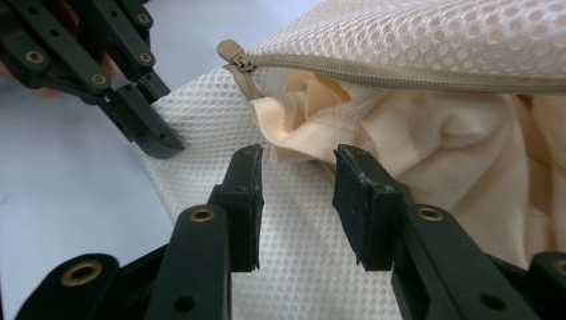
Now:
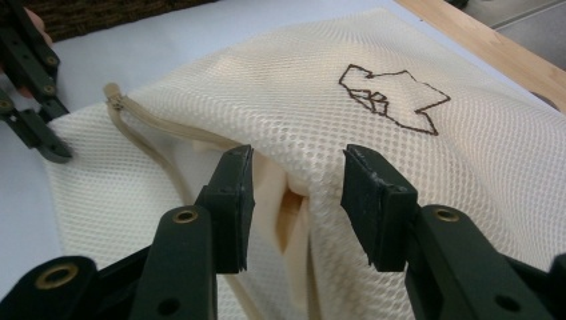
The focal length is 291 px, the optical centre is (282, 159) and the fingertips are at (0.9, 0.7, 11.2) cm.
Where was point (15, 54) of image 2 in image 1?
[102, 11]
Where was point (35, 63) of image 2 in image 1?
[126, 23]
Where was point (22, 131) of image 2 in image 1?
[121, 117]
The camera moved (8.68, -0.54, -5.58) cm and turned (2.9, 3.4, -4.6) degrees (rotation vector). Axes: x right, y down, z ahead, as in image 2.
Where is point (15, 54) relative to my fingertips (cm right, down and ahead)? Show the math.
In image 1: (102, 11)
Lens distortion: small
Without the rotation = (102, 11) rotated by (-2.9, -3.4, 4.6) degrees = (95, 9)
Disparity in x = 95 − 15 = 80 px
Pixels from centre = 95 − 282 = -187 px
Depth = (focal length × move right − pixels from centre × move ahead) ÷ disparity = (291 × 8.68 − (-187) × (-5.58)) ÷ 80 = (2525.88 − 1043.46) ÷ 80 = 1482.42 ÷ 80 = 18.5 cm
Right of the camera ≈ -17.1 cm
Down from the camera ≈ -6.8 cm
From the fingertips = (right, down, depth) − fingertips = (-17.1, -6.8, 18.5) − (0.9, 0.7, 11.2) = (-18.0, -7.5, 7.3) cm
Would closing now pinch that exact spot? no
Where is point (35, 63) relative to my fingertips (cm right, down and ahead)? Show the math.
In image 1: (126, 23)
Lens distortion: small
Without the rotation = (126, 23) rotated by (-2.9, -3.4, 4.6) degrees = (118, 24)
Disparity in x = 118 − 35 = 83 px
Pixels from centre = 118 − 282 = -164 px
Depth = (focal length × move right − pixels from centre × move ahead) ÷ disparity = (291 × 8.68 − (-164) × (-5.58)) ÷ 83 = (2525.88 − 915.12) ÷ 83 = 1610.76 ÷ 83 = 19.4 cm
Right of the camera ≈ -16.6 cm
Down from the camera ≈ -6.5 cm
From the fingertips = (right, down, depth) − fingertips = (-16.6, -6.5, 19.4) − (0.9, 0.7, 11.2) = (-17.5, -7.2, 8.2) cm
Would closing now pinch that exact spot? no
